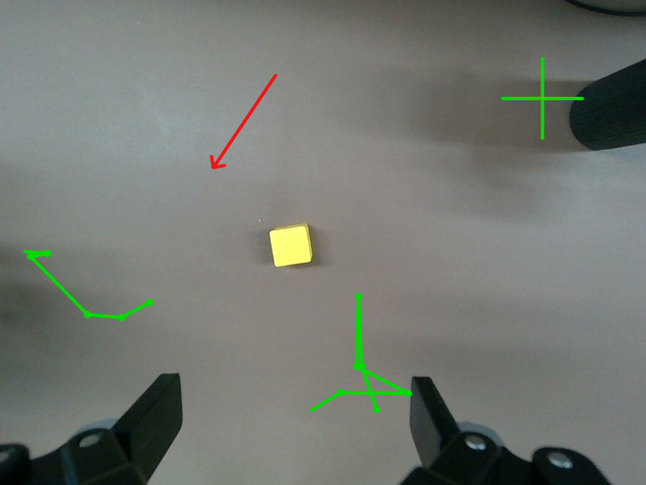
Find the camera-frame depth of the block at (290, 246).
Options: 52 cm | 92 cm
52 cm
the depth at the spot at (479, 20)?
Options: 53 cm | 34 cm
53 cm
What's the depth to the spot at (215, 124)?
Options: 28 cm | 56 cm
56 cm
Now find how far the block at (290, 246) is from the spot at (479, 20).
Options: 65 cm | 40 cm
40 cm
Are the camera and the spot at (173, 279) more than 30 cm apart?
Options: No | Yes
Yes
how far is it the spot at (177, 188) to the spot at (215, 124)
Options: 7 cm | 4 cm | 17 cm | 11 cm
11 cm
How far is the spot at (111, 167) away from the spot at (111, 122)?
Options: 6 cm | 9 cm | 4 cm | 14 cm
6 cm
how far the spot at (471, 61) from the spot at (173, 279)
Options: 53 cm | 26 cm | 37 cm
53 cm
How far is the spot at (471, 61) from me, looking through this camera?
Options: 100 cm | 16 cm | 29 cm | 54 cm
54 cm
